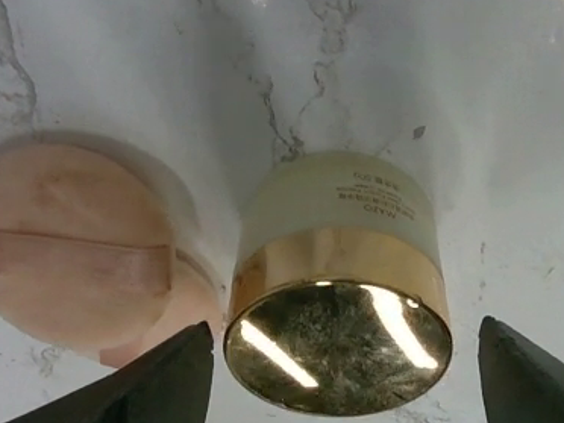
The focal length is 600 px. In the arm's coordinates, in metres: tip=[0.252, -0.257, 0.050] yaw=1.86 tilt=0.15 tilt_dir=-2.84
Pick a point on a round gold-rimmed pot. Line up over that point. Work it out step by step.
Round gold-rimmed pot: pixel (338, 335)
Going straight down, the gripper lands at: (344, 336)
Error right in the image ≈ -0.002 m
Error up in the image ≈ 0.009 m
Image right, in the arm's axes = (cos(yaw), sin(yaw)) = (cos(1.86), sin(1.86)) = (-0.285, 0.958)
Image up, in the arm's axes = (-sin(yaw), cos(yaw)) = (-0.958, -0.285)
Move = error right × image right + error up × image up = -0.002 × (-0.285, 0.958) + 0.009 × (-0.958, -0.285) = (-0.008, -0.004) m
Target = tip + move = (0.252, -0.257) + (-0.008, -0.004) = (0.244, -0.261) m
Distance to move = √((-0.008)² + (-0.004)²) = 0.009 m
Lined up before moving (within 0.02 m)? 0.009 < 0.02, so yes
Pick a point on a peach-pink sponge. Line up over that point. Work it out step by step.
Peach-pink sponge: pixel (72, 252)
Going straight down, the gripper lands at: (344, 336)
Error right in the image ≈ -0.071 m
Error up in the image ≈ 0.013 m
Image right, in the arm's axes = (cos(yaw), sin(yaw)) = (cos(1.86), sin(1.86)) = (-0.285, 0.958)
Image up, in the arm's axes = (-sin(yaw), cos(yaw)) = (-0.958, -0.285)
Move = error right × image right + error up × image up = -0.071 × (-0.285, 0.958) + 0.013 × (-0.958, -0.285) = (0.008, -0.072) m
Target = tip + move = (0.252, -0.257) + (0.008, -0.072) = (0.260, -0.329) m
Distance to move = √(0.008² + (-0.072)²) = 0.072 m
Lined up before moving (within 0.02 m)? 0.072 ≥ 0.02, so no
